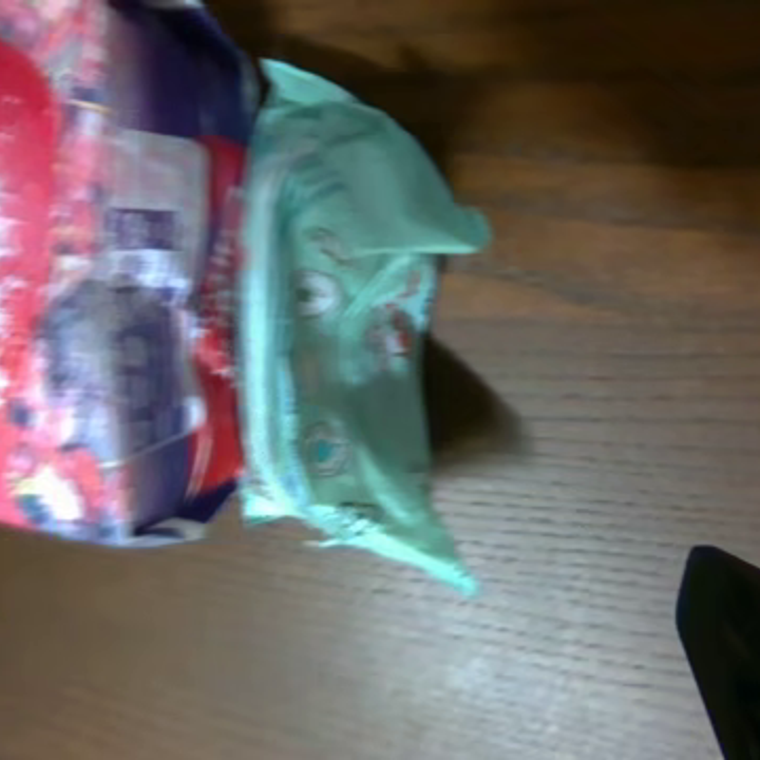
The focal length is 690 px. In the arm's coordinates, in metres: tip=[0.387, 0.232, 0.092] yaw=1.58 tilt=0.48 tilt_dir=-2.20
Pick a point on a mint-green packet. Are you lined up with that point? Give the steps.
Mint-green packet: pixel (353, 214)
Going straight down, the gripper lands at: (427, 490)
Offset right in the image ≈ -0.012 m
Offset up in the image ≈ 0.060 m
Image right, in the arm's axes = (cos(yaw), sin(yaw)) = (cos(1.58), sin(1.58)) = (-0.009, 1.000)
Image up, in the arm's axes = (-sin(yaw), cos(yaw)) = (-1.000, -0.009)
Move = offset right * image right + offset up * image up = -0.012 * (-0.009, 1.000) + 0.060 * (-1.000, -0.009) = (-0.060, -0.013) m
Goal = tip + move = (0.387, 0.232) + (-0.060, -0.013) = (0.327, 0.219) m
Length of the move = sqrt((-0.060)^2 + (-0.013)^2) = 0.061 m
Lined up (within 0.02 m)? 0.061 >= 0.02, so no
